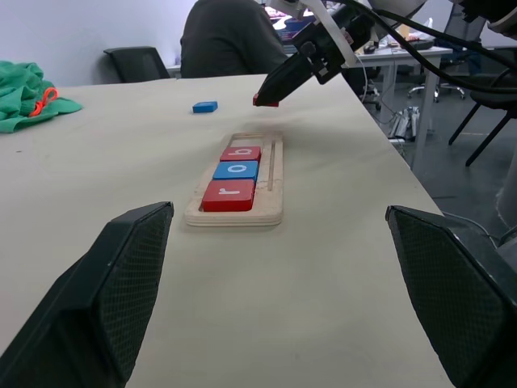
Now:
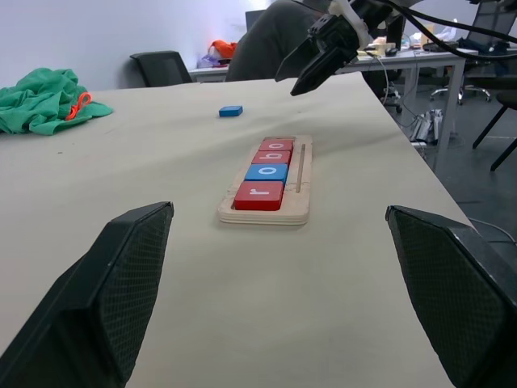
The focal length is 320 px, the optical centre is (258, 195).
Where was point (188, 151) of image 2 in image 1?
[158, 149]
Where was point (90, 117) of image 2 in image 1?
[56, 114]
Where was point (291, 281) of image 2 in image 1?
[259, 288]
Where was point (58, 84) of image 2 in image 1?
[20, 78]
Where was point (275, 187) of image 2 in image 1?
[246, 185]
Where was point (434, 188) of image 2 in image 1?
[410, 185]
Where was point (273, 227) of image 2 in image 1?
[243, 229]
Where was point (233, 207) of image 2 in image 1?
[200, 209]
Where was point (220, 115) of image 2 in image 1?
[194, 112]
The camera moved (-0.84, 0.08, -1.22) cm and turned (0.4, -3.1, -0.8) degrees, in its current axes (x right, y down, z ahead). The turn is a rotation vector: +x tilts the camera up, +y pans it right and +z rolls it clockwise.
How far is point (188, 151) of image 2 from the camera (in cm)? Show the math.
Match in image 1: (158, 149)
Lens distortion: small
Without the rotation = (158, 149) rotated by (-0.4, 3.1, 0.8) degrees = (177, 151)
Parallax in x = 177 - 188 = -11 px
Pixels from centre = 177 - 258 = -81 px
Depth = (focal length * move right - pixels from centre * move ahead) / parallax = (320 * (-0.84) - (-81) * (-1.22)) / (-11) = (-268.8 - 98.82) / (-11) = -367.62 / (-11) = 33.4 cm
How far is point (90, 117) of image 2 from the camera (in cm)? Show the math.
Match in image 1: (56, 114)
Lens distortion: small
Without the rotation = (56, 114) rotated by (-0.4, 3.1, 0.8) degrees = (81, 116)
Parallax in x = 81 - 90 = -9 px, too small to triangulate
Depth by eye: about 50.5 cm
